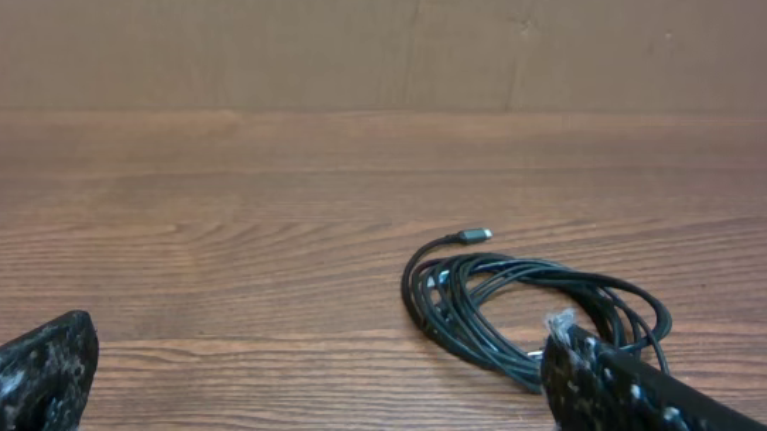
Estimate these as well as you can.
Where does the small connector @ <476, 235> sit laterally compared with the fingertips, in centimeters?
Estimate: 12.5 centimeters to the right.
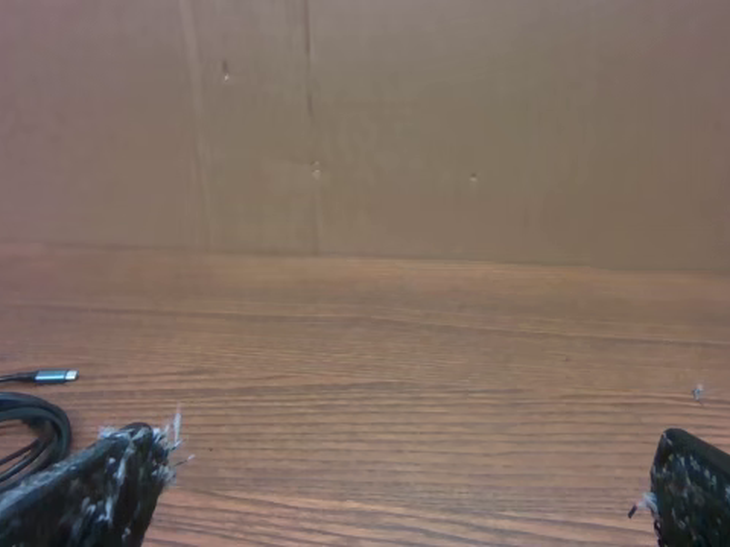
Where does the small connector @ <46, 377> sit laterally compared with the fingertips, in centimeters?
Estimate: 30.6 centimeters to the left.
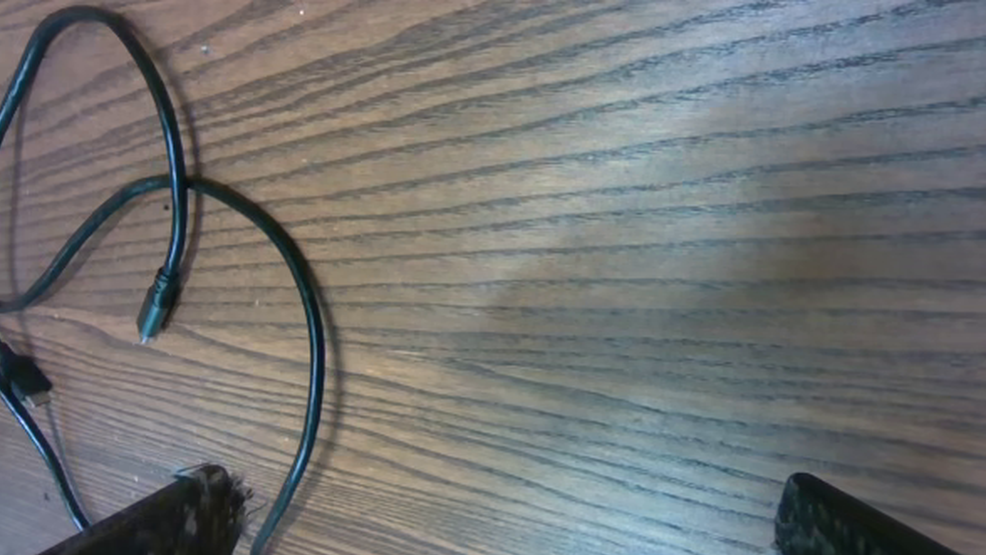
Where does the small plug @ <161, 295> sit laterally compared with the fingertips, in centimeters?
Estimate: 14.6 centimeters to the left.
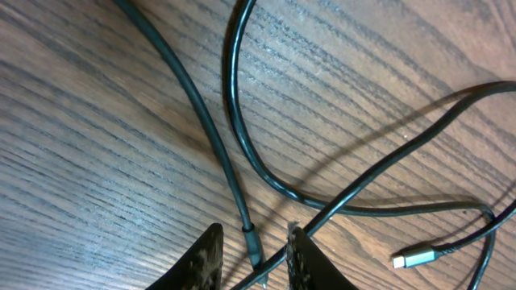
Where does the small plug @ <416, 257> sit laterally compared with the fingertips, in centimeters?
Estimate: 10.9 centimeters to the right.
